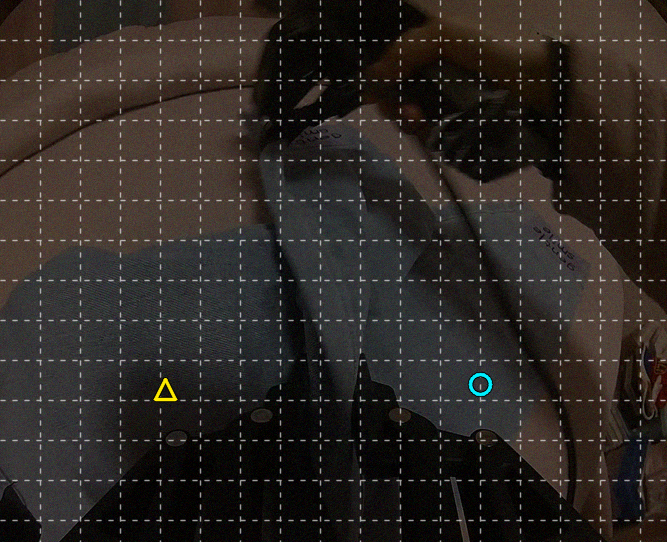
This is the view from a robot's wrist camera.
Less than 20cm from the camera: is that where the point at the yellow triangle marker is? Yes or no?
yes
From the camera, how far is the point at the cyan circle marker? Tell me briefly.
Estimated at 14.5cm.
